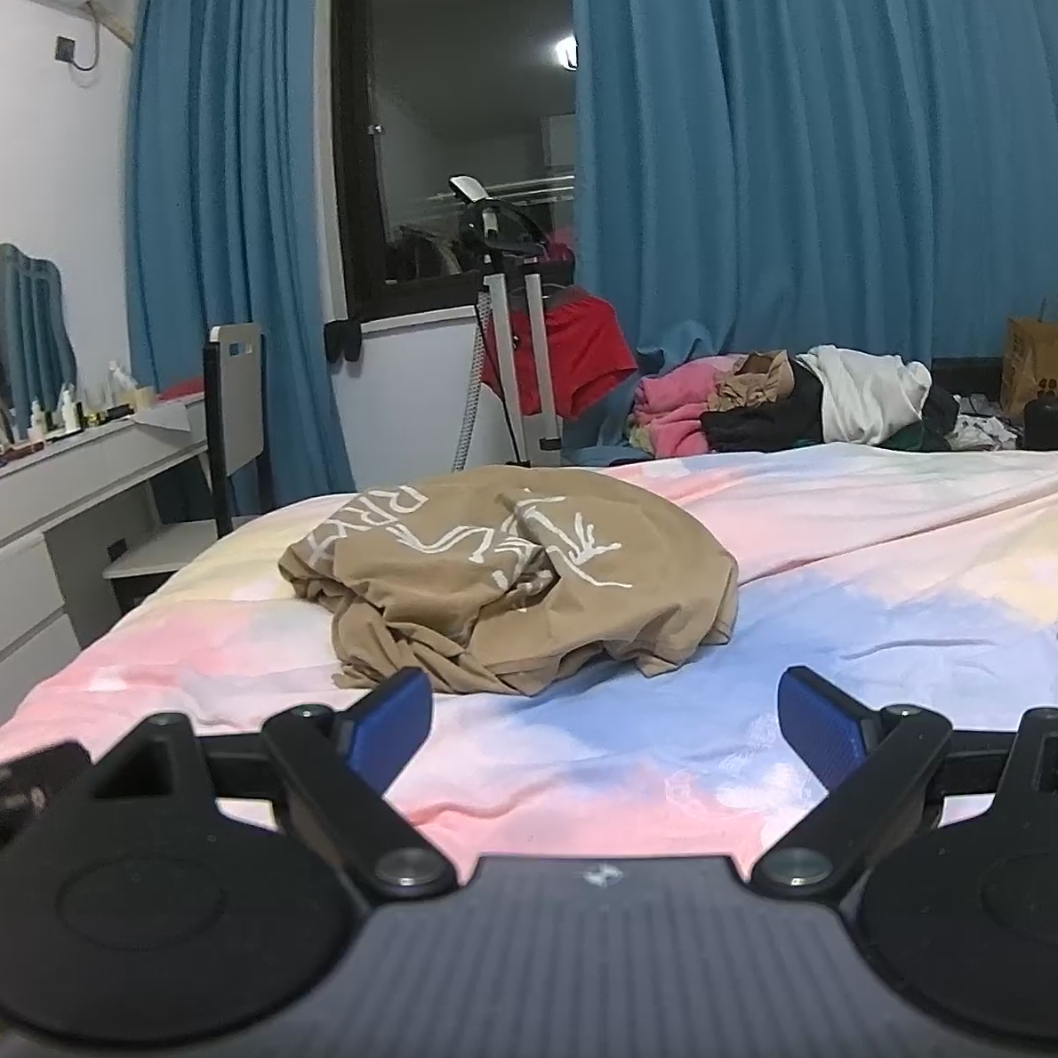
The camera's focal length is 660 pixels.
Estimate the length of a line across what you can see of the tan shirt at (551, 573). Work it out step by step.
Actual size ≈ 31.3 cm
Edge pixels: (330, 609), (720, 546)
Size in the image = √((720 − 330)² + (609 − 546)²) = 395 px
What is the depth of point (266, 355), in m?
1.747
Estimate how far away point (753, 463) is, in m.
0.762
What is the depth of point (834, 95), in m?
1.506
